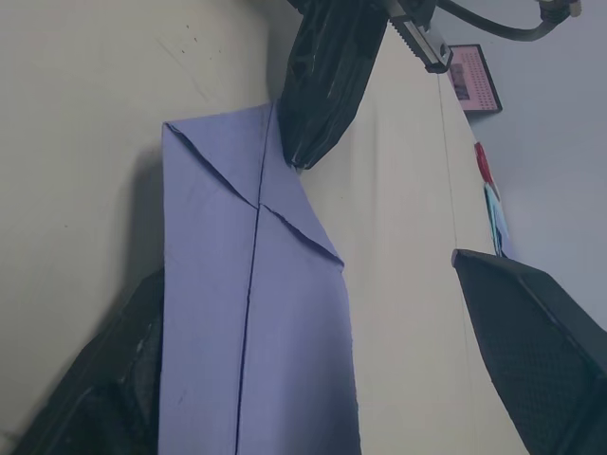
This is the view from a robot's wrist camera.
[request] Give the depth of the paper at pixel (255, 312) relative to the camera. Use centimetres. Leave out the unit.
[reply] 10.0
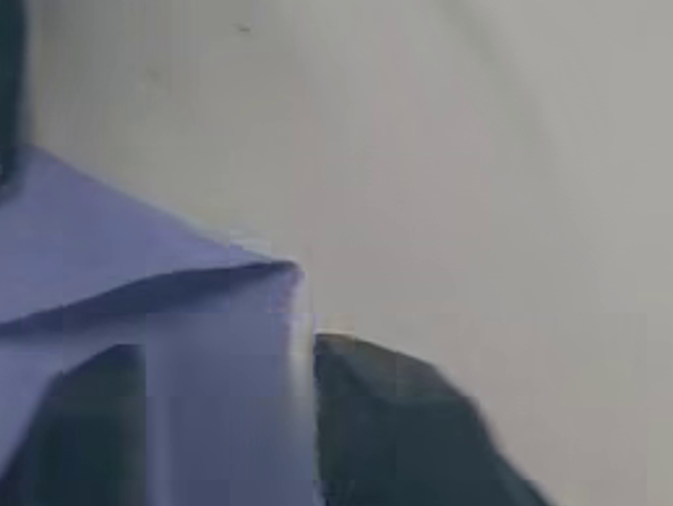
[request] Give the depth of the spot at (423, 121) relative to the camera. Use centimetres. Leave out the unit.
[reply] 15.3
